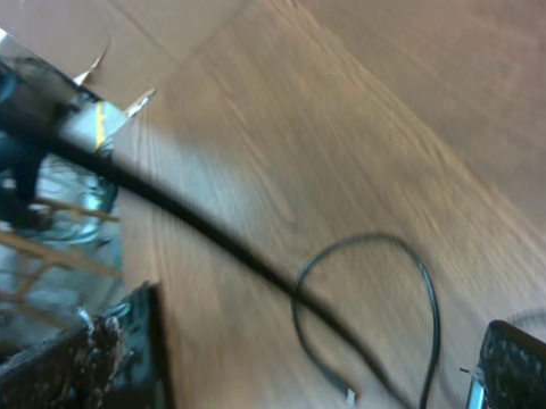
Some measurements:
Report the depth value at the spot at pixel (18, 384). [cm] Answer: 6.5
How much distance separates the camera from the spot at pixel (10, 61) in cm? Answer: 340.2
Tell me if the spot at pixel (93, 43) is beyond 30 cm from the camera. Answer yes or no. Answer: yes
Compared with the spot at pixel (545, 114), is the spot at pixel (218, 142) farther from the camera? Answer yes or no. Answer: yes
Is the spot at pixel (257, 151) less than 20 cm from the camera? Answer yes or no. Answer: no
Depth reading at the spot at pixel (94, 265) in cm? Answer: 202.4
